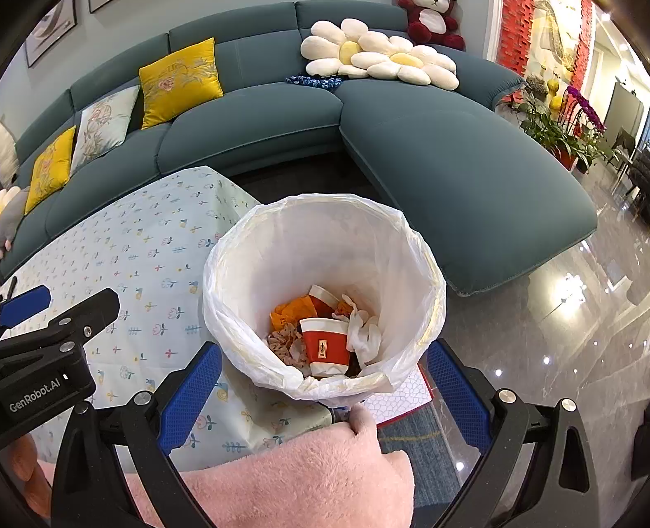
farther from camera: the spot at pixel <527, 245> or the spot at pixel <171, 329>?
the spot at pixel <527, 245>

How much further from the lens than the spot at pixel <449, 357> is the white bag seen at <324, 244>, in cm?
about 30.5 cm

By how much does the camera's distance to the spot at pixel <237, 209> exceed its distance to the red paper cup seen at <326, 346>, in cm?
about 12.9 cm

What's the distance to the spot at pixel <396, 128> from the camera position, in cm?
about 61.1 cm

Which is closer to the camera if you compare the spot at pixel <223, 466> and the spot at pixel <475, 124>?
the spot at pixel <223, 466>

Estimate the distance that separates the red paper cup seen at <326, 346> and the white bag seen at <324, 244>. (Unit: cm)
about 15.7 cm

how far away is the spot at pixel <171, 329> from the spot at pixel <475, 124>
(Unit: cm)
about 89.5 cm

